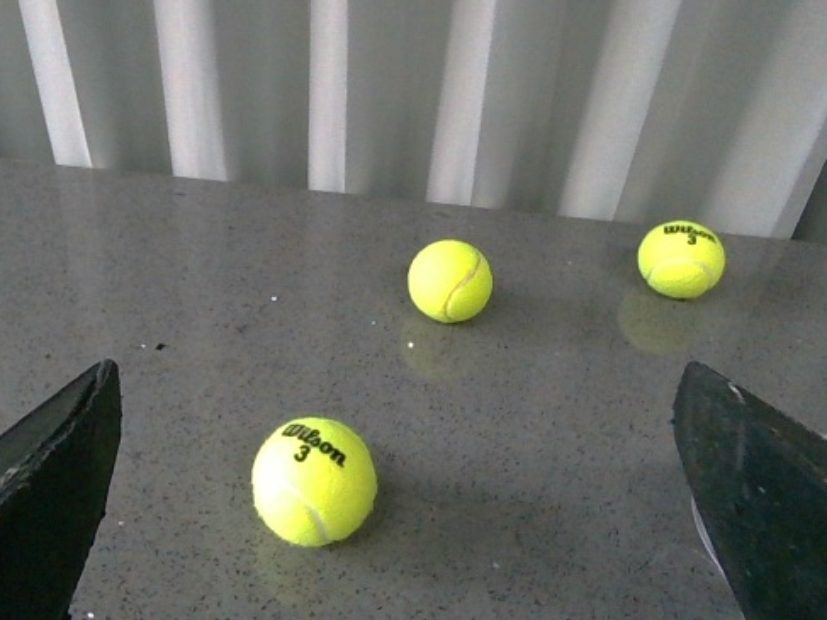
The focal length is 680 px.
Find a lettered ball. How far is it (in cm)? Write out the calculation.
Position in the image: (680, 255)
Endpoints: (681, 221), (681, 298)
Span in the image = 298 - 221 = 77 px
Physical span ≈ 6.7 cm
Distance = focal length · physical span / span in the image = 680 · 6.7 / 77 = 59.2 cm
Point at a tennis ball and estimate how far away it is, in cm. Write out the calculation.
Position in the image: (315, 476)
Endpoints: (314, 418), (314, 546)
Span in the image = 546 - 418 = 128 px
Physical span ≈ 6.5 cm
Distance = focal length · physical span / span in the image = 680 · 6.5 / 128 = 34.5 cm
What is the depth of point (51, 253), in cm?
61.9
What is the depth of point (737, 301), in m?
0.605
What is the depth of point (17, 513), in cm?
7.2
